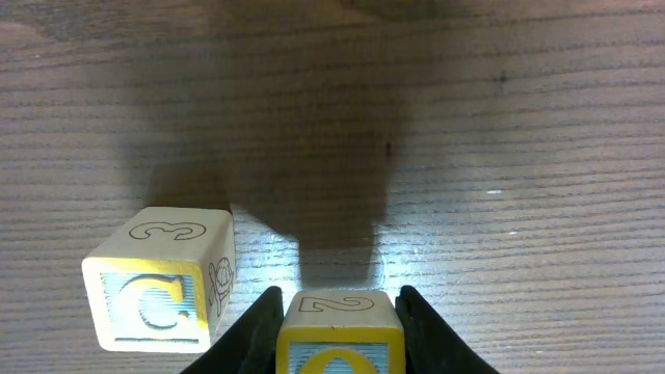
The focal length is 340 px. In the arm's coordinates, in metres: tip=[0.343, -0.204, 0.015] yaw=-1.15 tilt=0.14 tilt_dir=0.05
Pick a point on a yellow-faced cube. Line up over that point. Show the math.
Yellow-faced cube: at (340, 338)
Going straight down, the gripper lands at: (328, 262)
Error right in the image ≈ 0.001 m
Error up in the image ≈ 0.008 m (measured parallel to the ground, though from here the point appears below the landing spot)
Image right, in the arm's axes = (cos(yaw), sin(yaw)) = (cos(-1.15), sin(-1.15)) = (0.408, -0.913)
Image up, in the arm's axes = (-sin(yaw), cos(yaw)) = (0.913, 0.408)
Move = error right × image right + error up × image up = 0.001 × (0.408, -0.913) + 0.008 × (0.913, 0.408) = (0.008, 0.002) m
New position = tip + move = (0.343, -0.204) + (0.008, 0.002) = (0.351, -0.202) m
Length of the move = √(0.008² + 0.002²) = 0.008 m
Lined up already (within 0.02 m)? 0.008 < 0.02, so yes
